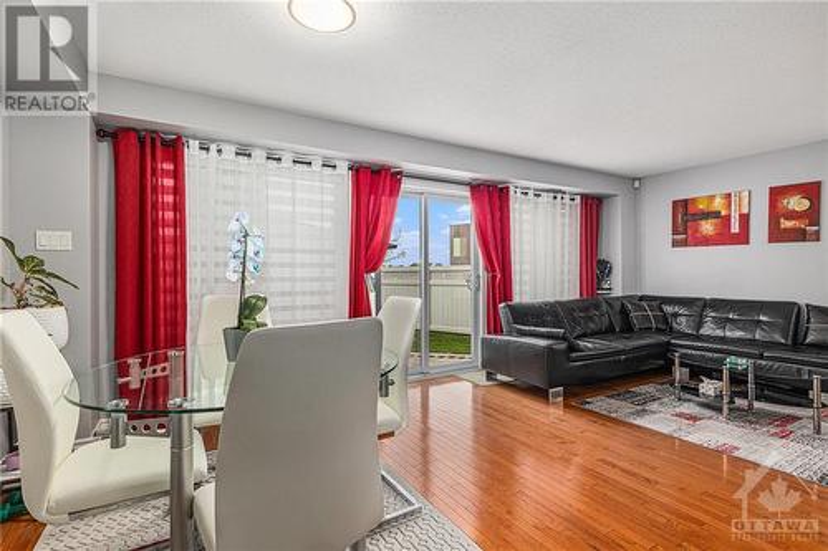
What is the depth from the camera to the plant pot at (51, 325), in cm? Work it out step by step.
Edges: (30, 307), (63, 348)
Actual size across the line of sight ≈ 28.9 cm
Size in the image = sqrt((63 - 30)^2 + (348 - 307)^2) = 53 px
Focal length ≈ 410 px
Depth = focal length * actual size / size in the image = 410 * 28.9 / 53 = 223.6 cm
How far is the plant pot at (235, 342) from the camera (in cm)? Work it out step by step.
Edges: (241, 329), (227, 361)
Actual size across the line of sight ≈ 15.4 cm
Size in the image = sqrt((241 - 227)^2 + (361 - 329)^2) = 35 px
Depth = focal length * actual size / size in the image = 410 * 15.4 / 35 = 180.4 cm
